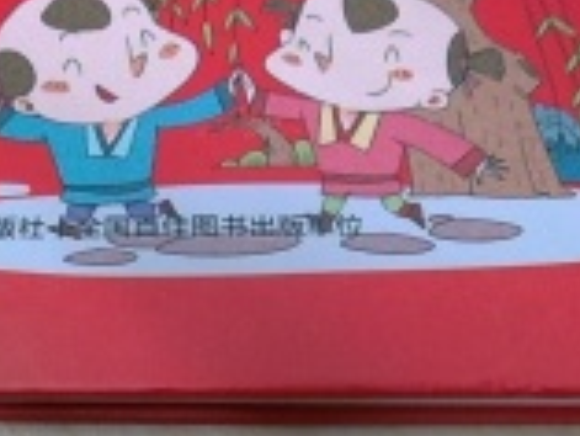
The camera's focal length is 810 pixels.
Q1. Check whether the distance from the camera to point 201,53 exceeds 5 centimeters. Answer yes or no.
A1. Yes.

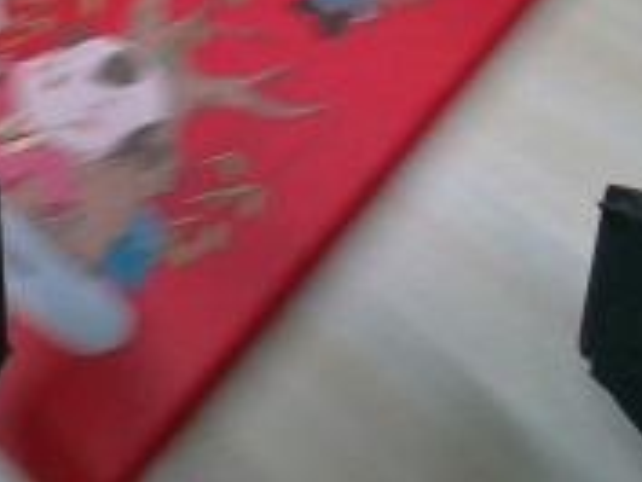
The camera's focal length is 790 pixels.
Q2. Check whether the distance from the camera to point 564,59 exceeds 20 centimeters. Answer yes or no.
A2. No.

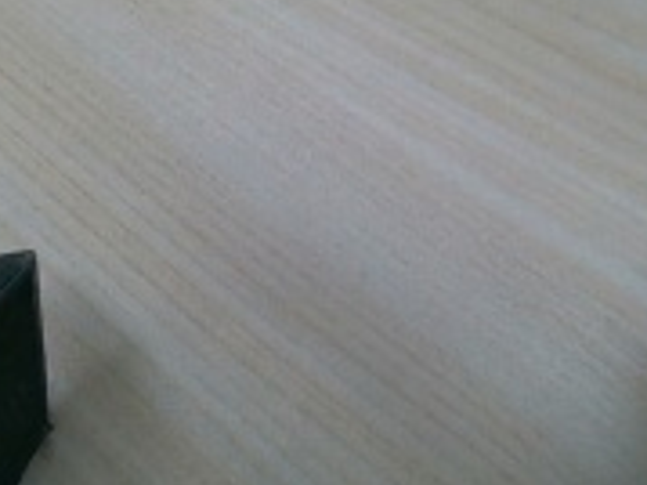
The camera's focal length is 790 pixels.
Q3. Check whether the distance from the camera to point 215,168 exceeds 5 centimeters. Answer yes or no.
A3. Yes.

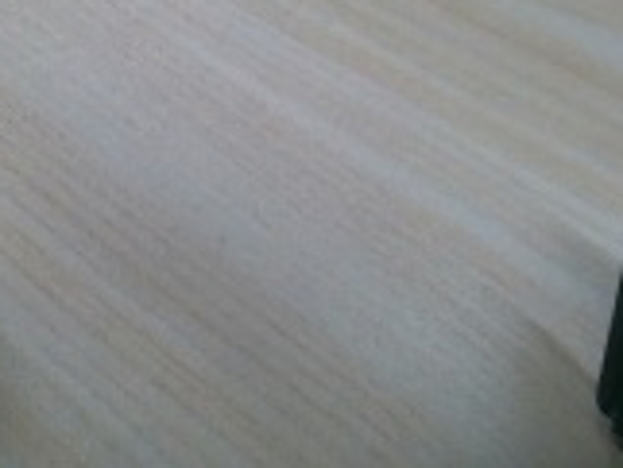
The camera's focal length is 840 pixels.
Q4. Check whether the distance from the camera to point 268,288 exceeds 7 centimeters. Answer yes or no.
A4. Yes.

